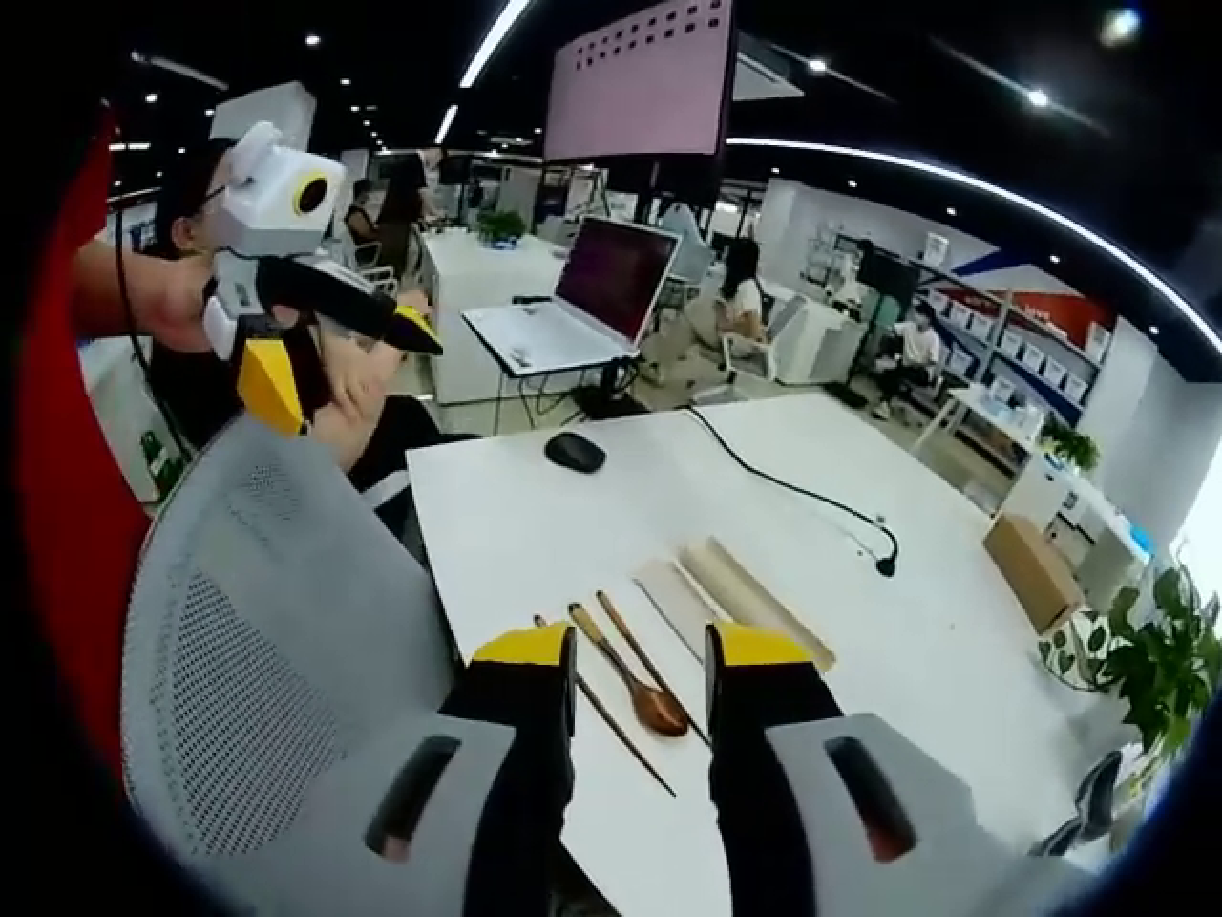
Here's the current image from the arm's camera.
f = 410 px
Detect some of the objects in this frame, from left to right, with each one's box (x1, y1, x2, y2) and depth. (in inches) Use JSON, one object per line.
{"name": "laptop", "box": [464, 216, 680, 374], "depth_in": 32.0}
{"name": "green potted plant", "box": [477, 210, 527, 248], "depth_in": 106.1}
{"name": "black computer mouse", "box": [544, 432, 605, 474], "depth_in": 25.2}
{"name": "large display screen", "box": [556, 218, 678, 344], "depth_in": 32.0}
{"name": "wooden spoon", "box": [569, 604, 689, 737], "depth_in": 12.8}

